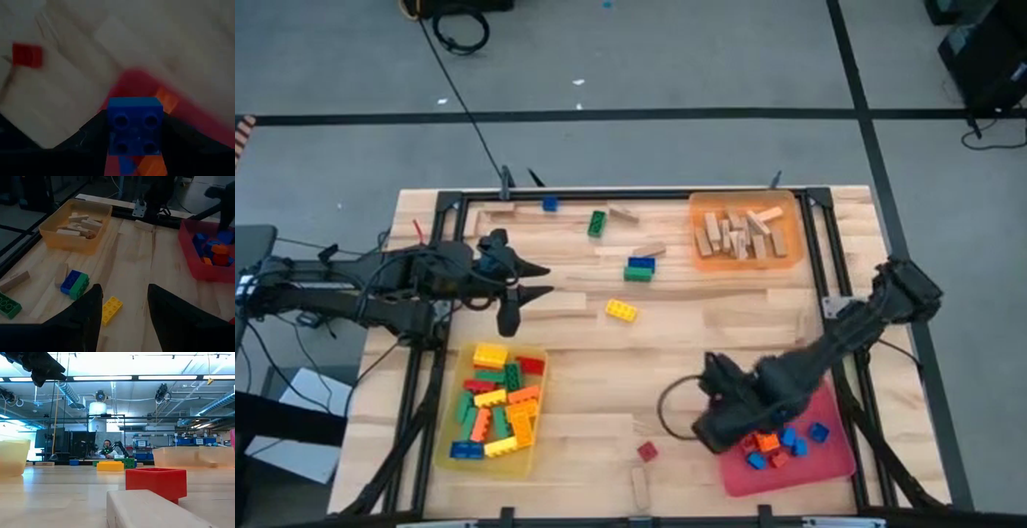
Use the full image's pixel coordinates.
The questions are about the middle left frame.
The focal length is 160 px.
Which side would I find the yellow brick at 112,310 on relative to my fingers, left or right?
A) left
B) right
A

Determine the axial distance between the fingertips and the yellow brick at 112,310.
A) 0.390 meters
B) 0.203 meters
B

